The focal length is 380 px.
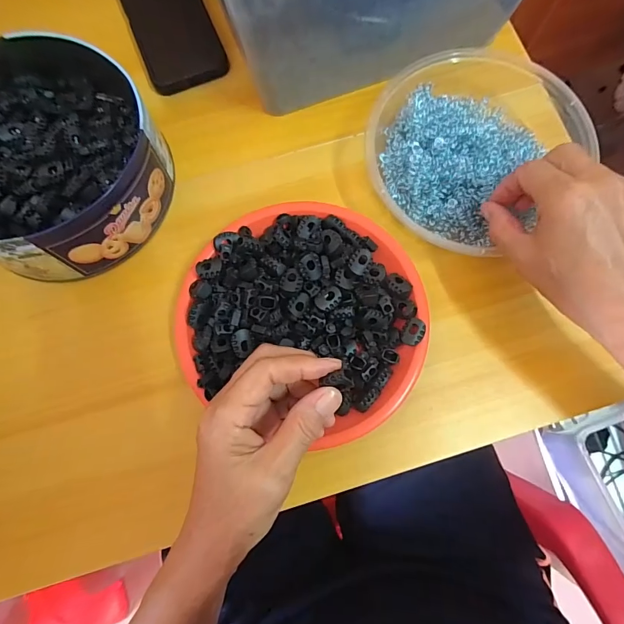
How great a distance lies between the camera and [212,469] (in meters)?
0.215

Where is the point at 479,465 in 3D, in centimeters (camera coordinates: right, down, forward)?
(18.4, 16.8, 41.9)

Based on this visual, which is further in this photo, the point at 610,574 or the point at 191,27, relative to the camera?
the point at 191,27

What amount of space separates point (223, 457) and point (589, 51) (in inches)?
49.15

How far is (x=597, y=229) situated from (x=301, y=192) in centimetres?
23.5

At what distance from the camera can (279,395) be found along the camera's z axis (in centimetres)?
26.0

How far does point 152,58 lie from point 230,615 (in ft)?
1.842

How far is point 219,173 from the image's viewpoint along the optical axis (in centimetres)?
37.4

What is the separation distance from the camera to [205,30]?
1.323ft

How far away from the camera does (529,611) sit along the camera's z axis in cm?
35.5

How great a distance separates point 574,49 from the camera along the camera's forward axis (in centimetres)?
94.8

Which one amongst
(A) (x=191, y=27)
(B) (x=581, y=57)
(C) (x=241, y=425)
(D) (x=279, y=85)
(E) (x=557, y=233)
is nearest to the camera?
(C) (x=241, y=425)

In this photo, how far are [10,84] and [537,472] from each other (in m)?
0.836

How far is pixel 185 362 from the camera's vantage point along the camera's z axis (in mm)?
299

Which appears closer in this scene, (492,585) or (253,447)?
(253,447)

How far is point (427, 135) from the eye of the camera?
322 mm

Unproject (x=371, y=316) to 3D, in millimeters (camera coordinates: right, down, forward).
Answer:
(46, 4, 298)

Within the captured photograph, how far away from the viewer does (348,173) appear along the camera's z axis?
14.14 inches

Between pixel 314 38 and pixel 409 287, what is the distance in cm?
21.0

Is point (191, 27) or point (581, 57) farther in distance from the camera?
point (581, 57)

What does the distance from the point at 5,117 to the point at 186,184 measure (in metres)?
0.149

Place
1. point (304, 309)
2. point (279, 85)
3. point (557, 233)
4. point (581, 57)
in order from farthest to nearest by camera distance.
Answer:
point (581, 57)
point (279, 85)
point (304, 309)
point (557, 233)

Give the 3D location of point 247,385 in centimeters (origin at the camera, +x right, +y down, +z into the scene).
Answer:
(-3.7, 4.2, 21.9)
